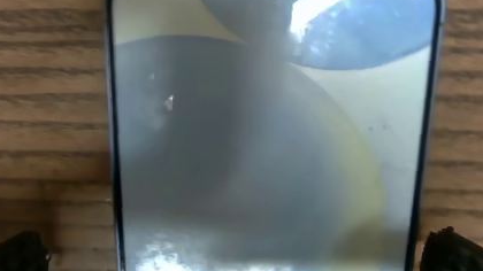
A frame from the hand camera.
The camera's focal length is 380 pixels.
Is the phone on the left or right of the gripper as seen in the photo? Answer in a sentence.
In this image, the phone sits on the gripper's right.

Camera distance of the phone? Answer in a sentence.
The distance from the camera to the phone is 89 mm.

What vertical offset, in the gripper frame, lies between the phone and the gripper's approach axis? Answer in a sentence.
In the wrist view, the vertical jog that puts the tool tip in line with the phone is 28 mm up.

